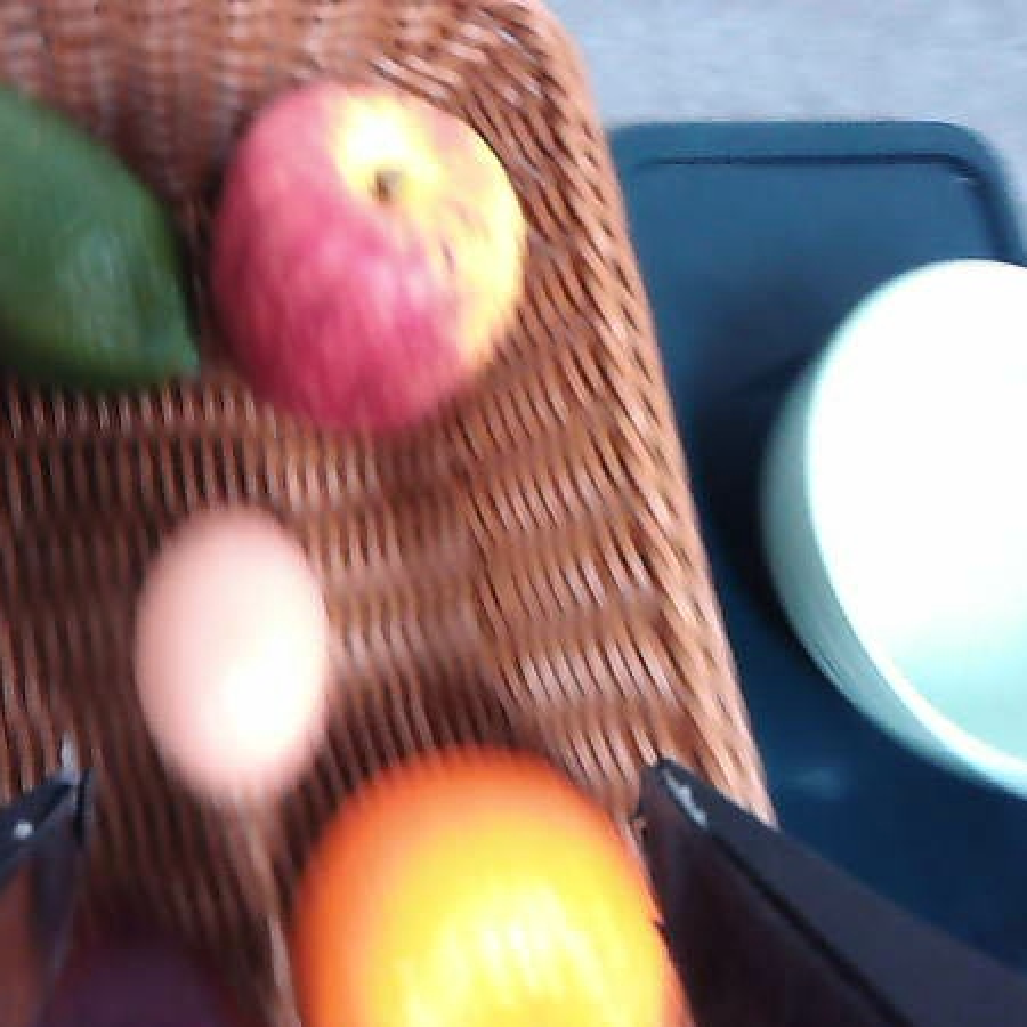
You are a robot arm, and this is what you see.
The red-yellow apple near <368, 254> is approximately 2.7 inches in width.
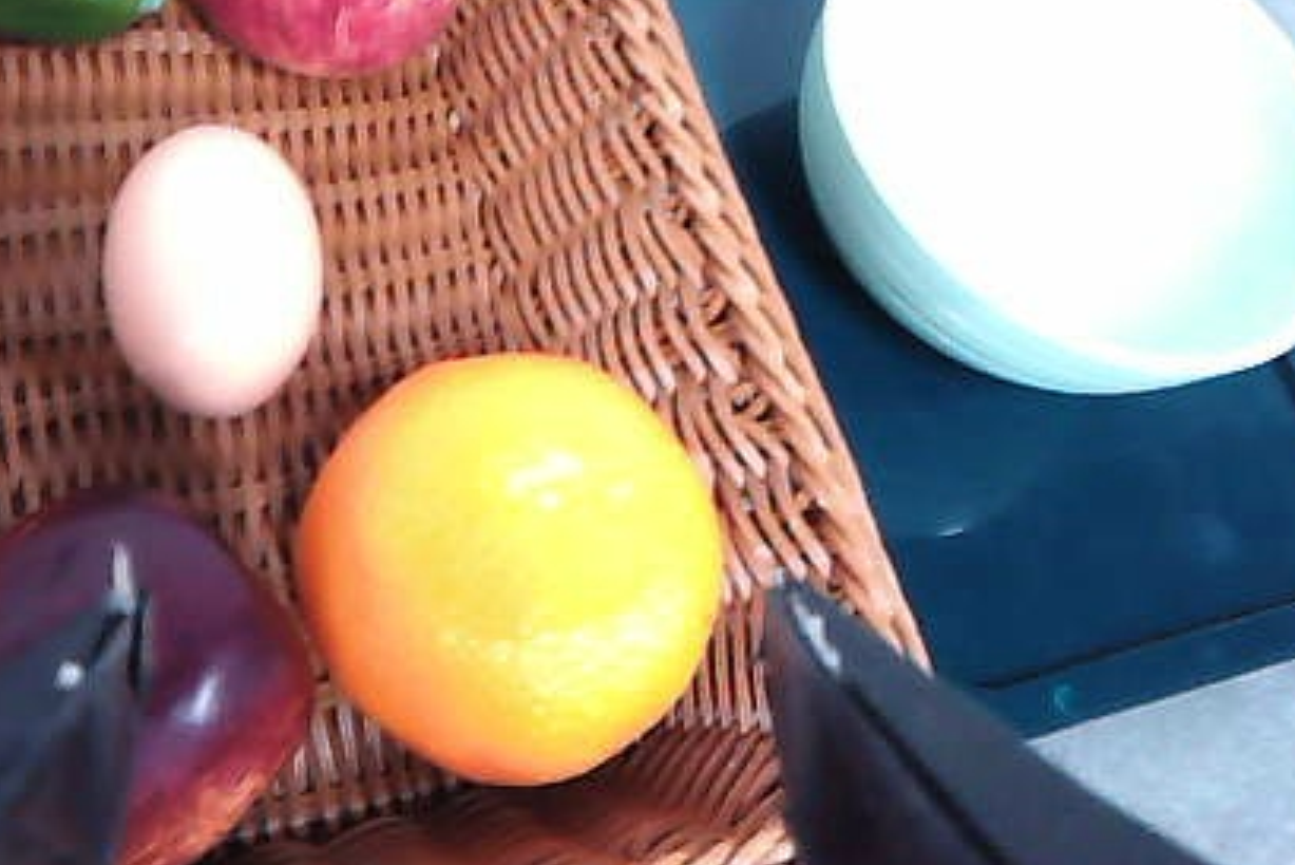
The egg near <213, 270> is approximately 1.7 inches in width.
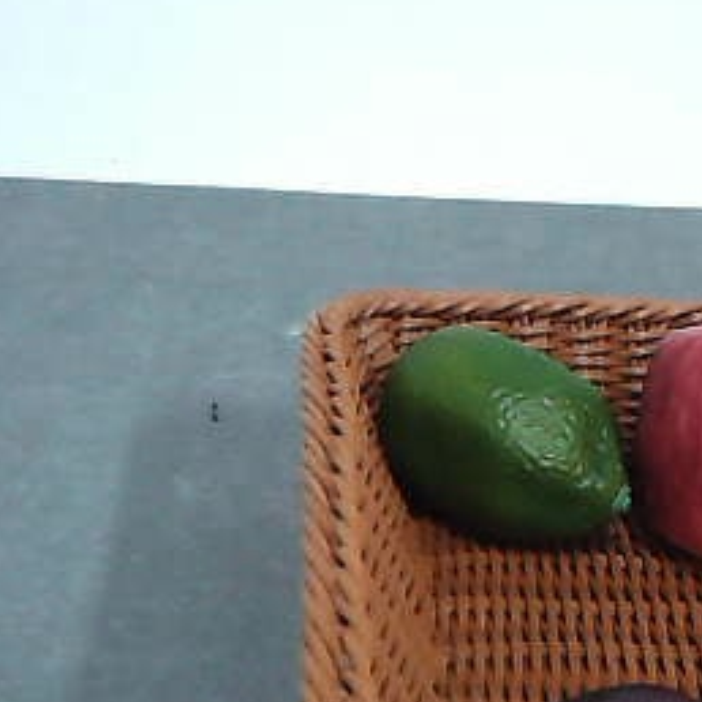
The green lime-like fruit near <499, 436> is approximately 2.2 inches in width.
